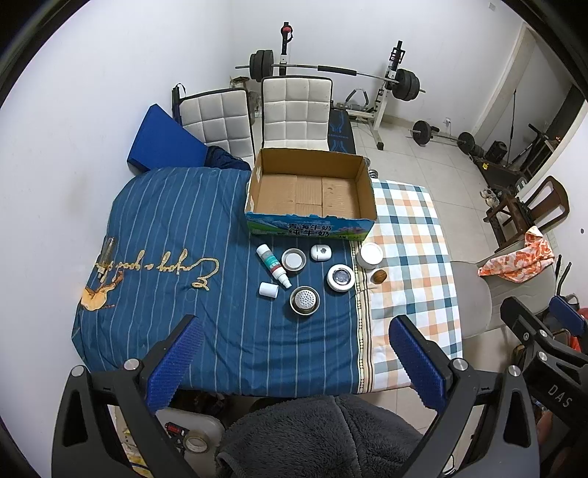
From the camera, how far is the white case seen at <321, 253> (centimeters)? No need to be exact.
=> approx. 61 cm
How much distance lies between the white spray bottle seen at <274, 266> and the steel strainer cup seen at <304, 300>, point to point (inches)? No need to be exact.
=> approx. 5 in
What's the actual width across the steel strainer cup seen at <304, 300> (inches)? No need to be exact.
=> approx. 3 in
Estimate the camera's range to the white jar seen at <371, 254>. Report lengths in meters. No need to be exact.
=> approx. 0.59 m
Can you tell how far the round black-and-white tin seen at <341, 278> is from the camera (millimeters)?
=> approx. 574 mm
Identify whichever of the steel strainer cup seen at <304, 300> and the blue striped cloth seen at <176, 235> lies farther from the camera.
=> the blue striped cloth
